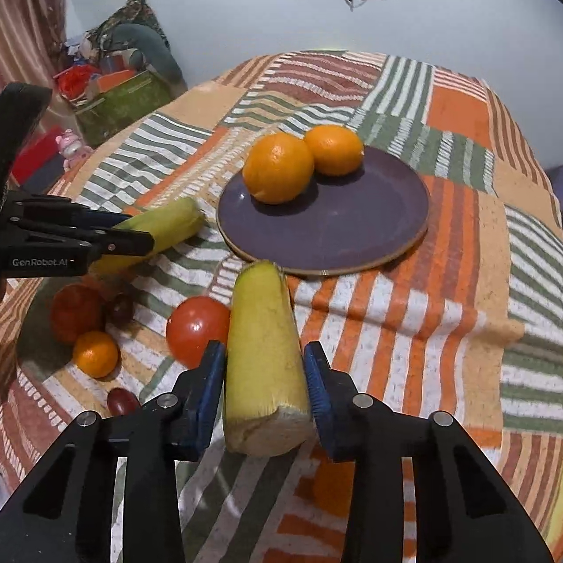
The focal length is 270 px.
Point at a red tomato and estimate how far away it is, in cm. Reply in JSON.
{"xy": [197, 329], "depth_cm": 14.4}
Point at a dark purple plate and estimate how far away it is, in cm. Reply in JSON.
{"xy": [336, 221], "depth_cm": 21.7}
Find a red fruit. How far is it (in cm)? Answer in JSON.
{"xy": [76, 313], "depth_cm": 16.5}
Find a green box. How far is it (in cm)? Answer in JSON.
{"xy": [124, 102], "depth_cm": 107.1}
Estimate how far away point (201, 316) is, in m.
0.150
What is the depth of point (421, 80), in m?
0.346
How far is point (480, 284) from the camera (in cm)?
16.1
